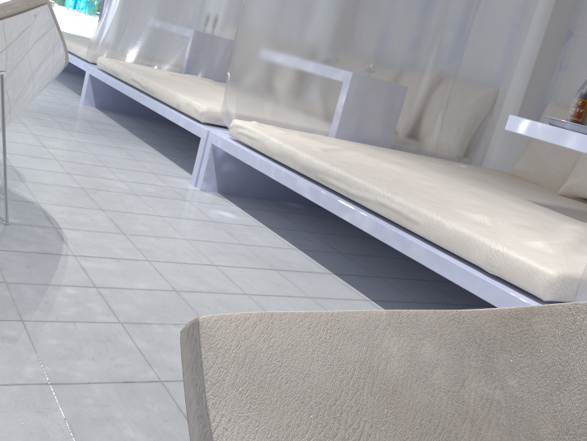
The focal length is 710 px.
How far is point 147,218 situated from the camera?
2835 mm

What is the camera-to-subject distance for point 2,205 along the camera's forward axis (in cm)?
249

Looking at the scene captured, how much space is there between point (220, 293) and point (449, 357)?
1.38 meters

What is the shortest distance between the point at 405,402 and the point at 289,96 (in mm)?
2984

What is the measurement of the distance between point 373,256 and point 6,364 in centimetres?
198

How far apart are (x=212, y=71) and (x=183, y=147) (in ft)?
4.50

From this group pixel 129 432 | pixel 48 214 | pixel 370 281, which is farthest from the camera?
pixel 370 281

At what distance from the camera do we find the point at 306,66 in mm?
3695

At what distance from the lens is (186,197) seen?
336 centimetres

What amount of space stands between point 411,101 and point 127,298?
105 inches

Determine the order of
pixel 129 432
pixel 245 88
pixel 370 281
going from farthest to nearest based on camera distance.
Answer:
pixel 245 88 → pixel 370 281 → pixel 129 432

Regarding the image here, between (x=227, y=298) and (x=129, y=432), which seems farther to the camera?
(x=227, y=298)

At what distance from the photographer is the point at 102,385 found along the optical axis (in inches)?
59.3

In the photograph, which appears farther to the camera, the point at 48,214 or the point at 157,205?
the point at 157,205

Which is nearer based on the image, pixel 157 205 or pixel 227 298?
pixel 227 298

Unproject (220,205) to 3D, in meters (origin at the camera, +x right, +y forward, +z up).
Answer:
(-0.35, 3.38, 0.07)

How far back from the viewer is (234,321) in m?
0.81

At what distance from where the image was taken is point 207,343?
771 millimetres

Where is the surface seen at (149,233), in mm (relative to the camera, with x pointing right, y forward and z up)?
(-538, 2642, -48)

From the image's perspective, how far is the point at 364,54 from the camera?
3886mm

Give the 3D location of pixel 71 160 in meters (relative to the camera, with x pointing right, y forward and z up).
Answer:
(-1.10, 3.46, 0.30)

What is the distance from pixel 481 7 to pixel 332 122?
1.17m

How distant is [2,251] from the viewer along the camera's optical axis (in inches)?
81.7
